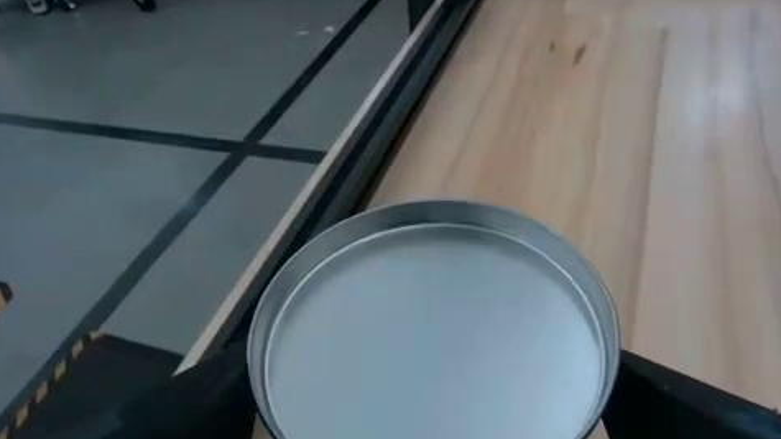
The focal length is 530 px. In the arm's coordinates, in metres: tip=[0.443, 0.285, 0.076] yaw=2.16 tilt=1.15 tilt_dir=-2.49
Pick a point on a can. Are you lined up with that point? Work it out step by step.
Can: at (434, 369)
Spot straight below the gripper: (441, 376)
Error right in the picture: about -0.001 m
Error up in the picture: about -0.012 m
Picture right, in the arm's axes = (cos(yaw), sin(yaw)) = (cos(2.16), sin(2.16)) = (-0.556, 0.831)
Picture up, in the arm's axes = (-sin(yaw), cos(yaw)) = (-0.831, -0.556)
Move = error right * picture right + error up * picture up = -0.001 * (-0.556, 0.831) + (-0.012) * (-0.831, -0.556) = (0.011, 0.006) m
New position = tip + move = (0.443, 0.285) + (0.011, 0.006) = (0.454, 0.291) m
Length of the move = sqrt(0.011^2 + 0.006^2) = 0.013 m
Lined up (within 0.02 m)? 0.013 < 0.02, so yes
